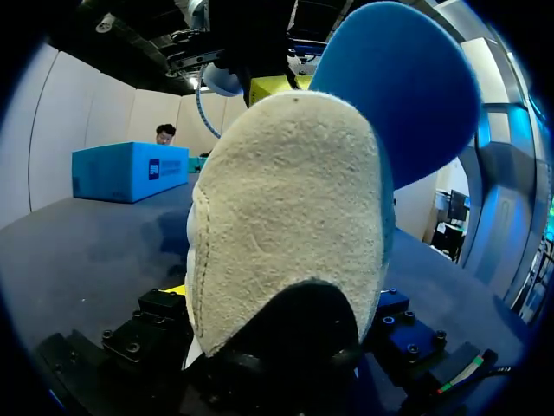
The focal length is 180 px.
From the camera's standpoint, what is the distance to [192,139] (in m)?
2.341

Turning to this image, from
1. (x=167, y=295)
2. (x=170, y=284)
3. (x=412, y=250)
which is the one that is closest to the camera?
(x=167, y=295)

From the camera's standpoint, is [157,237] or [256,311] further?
[157,237]

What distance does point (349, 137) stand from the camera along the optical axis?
43mm

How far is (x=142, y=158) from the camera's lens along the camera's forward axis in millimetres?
340

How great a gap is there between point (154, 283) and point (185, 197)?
1.170ft

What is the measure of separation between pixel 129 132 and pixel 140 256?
2619mm

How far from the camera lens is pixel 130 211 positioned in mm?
280

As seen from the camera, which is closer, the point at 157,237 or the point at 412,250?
the point at 157,237

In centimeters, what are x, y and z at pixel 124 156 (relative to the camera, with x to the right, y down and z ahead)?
(-33.7, -12.4, 29.1)

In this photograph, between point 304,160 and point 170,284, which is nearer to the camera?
point 304,160

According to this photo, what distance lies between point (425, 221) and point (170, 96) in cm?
433.4

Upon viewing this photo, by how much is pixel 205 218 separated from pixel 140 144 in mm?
428

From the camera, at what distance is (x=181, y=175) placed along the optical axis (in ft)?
1.995

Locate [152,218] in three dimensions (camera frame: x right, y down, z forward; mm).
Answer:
(-211, 12, 265)

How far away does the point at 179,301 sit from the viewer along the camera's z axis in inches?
2.56

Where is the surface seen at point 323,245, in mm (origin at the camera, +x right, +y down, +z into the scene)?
(12, 9, 45)

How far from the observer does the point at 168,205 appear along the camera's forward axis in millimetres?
351

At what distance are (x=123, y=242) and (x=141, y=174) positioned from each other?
251mm

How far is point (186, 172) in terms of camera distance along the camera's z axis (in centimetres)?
65.2

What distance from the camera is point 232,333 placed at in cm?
4.4

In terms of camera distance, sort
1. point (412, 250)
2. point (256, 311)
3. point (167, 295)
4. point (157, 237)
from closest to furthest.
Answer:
point (256, 311) < point (167, 295) < point (157, 237) < point (412, 250)
